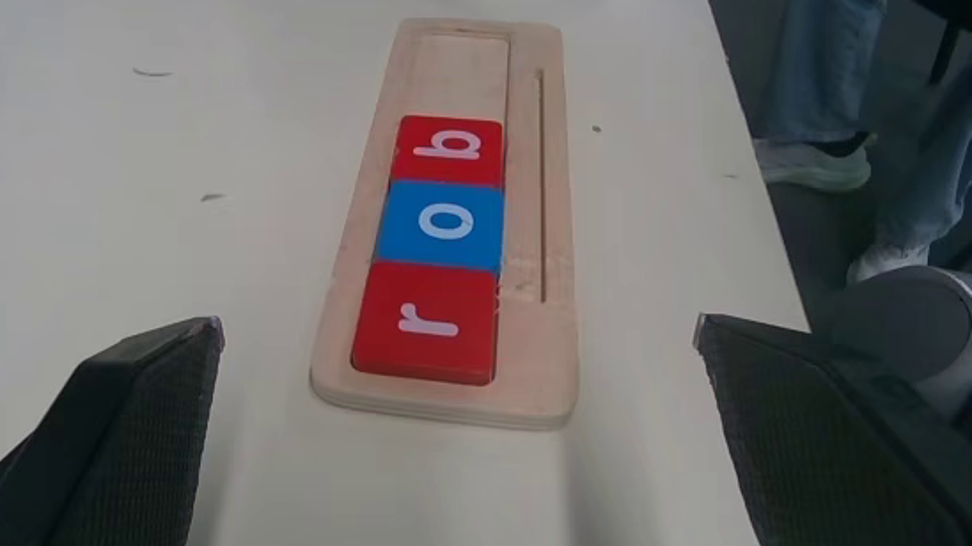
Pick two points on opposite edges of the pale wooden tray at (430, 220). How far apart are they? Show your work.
True size ≈ 6.3 cm
Endpoints: (347, 215), (572, 229)
Size in the image = √((572 - 347)² + (229 - 215)²) = 225 px
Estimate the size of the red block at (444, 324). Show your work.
True size ≈ 3.1 cm
Endpoints: (360, 317), (494, 329)
Size in the image = √((494 - 360)² + (329 - 317)²) = 135 px
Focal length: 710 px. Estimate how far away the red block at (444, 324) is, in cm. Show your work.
Depth = focal length · true size / size in the image = 710 · 3.1 / 135 = 16.3 cm
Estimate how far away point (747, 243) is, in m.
0.20
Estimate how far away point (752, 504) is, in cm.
8.9
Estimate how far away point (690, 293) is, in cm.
19.0
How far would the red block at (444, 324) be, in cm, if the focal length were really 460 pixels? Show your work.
Depth = focal length · true size / size in the image = 460 · 3.1 / 135 = 10.6 cm
